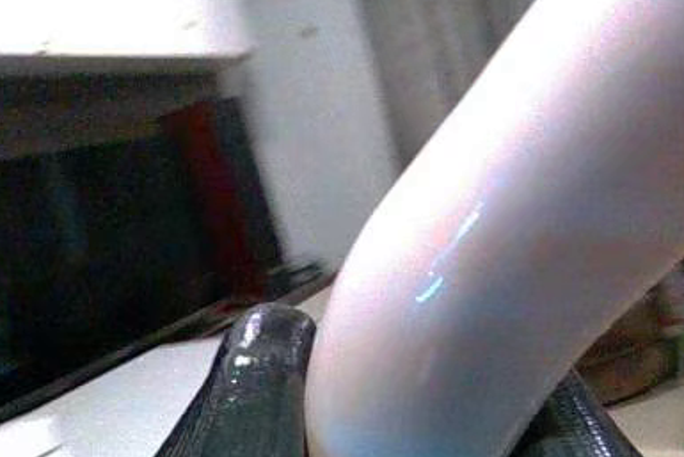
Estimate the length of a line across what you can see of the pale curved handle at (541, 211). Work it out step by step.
Real span: about 2.2 cm
Opposite edges: (438, 134), (644, 288)
Apparent span = sqrt((644 - 438)^2 + (288 - 134)^2) = 257 px
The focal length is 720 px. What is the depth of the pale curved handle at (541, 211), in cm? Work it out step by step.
Depth = focal length * real span / apparent span = 720 * 2.2 / 257 = 6.2 cm
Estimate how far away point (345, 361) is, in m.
0.07
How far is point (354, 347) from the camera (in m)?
0.06
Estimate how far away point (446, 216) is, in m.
0.06
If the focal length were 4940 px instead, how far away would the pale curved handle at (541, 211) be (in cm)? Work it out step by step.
Depth = focal length * real span / apparent span = 4940 * 2.2 / 257 = 42.3 cm
